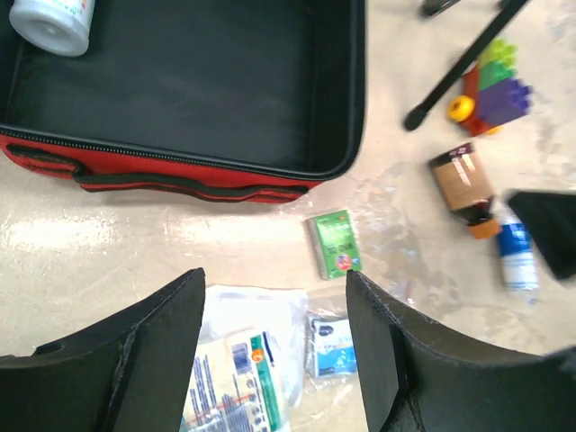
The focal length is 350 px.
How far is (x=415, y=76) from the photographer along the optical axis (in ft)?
1.320

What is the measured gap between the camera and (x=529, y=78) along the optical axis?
0.476m

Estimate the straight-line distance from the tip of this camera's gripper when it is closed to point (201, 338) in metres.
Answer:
0.142

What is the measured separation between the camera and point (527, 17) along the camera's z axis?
0.496 meters

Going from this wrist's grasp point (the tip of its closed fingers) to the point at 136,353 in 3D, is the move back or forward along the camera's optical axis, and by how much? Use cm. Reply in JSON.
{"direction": "back", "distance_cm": 6.7}

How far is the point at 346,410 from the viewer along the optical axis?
1.028ft

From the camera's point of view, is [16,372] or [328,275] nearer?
[16,372]

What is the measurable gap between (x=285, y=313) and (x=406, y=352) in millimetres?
224

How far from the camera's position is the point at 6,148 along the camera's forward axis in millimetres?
200

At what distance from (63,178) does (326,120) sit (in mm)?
213

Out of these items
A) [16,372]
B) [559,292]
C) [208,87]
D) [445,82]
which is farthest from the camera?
[559,292]

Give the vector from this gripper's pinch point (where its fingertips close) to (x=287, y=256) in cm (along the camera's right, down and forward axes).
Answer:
(0.3, 1.0, 16.8)

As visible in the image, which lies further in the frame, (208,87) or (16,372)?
(208,87)

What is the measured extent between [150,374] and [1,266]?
0.227 meters

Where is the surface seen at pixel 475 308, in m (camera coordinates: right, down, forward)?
(0.200, 0.098, 0.382)

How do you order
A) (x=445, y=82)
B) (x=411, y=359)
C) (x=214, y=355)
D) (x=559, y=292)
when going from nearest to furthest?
(x=411, y=359), (x=214, y=355), (x=445, y=82), (x=559, y=292)

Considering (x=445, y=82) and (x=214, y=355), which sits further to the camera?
(x=445, y=82)

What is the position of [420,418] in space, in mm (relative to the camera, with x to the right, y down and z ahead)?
(25, 39, 67)

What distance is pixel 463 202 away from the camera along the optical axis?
35.9cm

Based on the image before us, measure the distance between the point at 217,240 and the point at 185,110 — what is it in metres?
0.114

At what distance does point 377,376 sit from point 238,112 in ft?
0.879

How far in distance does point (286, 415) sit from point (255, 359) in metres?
0.056

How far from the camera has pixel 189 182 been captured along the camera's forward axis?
24.4 cm

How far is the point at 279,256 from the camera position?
0.314 meters

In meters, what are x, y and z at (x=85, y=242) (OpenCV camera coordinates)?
(-0.157, 0.018, 0.262)

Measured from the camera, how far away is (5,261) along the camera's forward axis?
0.243 m

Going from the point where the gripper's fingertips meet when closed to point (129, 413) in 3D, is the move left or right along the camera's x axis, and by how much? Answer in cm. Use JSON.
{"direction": "left", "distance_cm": 2.9}
